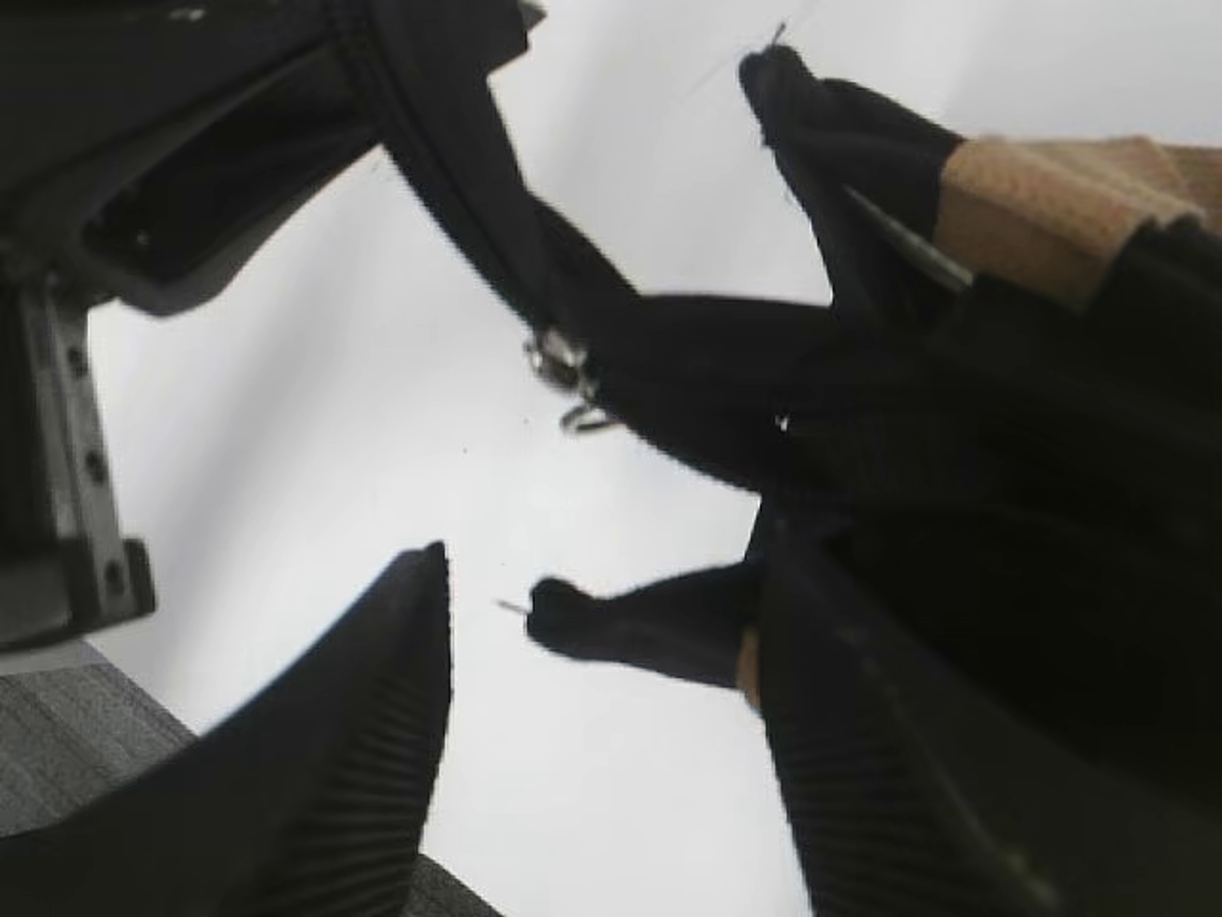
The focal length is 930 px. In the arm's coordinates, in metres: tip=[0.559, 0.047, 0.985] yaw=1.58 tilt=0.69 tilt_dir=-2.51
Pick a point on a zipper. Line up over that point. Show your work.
Zipper: pixel (457, 170)
Where the gripper would land: (870, 567)
Gap right in the image ≈ -0.011 m
Gap up in the image ≈ 0.056 m
Image right, in the arm's axes = (cos(yaw), sin(yaw)) = (cos(1.58), sin(1.58)) = (-0.009, 1.000)
Image up, in the arm's axes = (-sin(yaw), cos(yaw)) = (-1.000, -0.009)
Move = gap right × image right + gap up × image up = -0.011 × (-0.009, 1.000) + 0.056 × (-1.000, -0.009) = (-0.056, -0.012) m
New position = tip + move = (0.559, 0.047) + (-0.056, -0.012) = (0.503, 0.035) m
Length of the move = √((-0.056)² + (-0.012)²) = 0.057 m
Lined up already (within 0.02 m)? 0.057 ≥ 0.02, so no
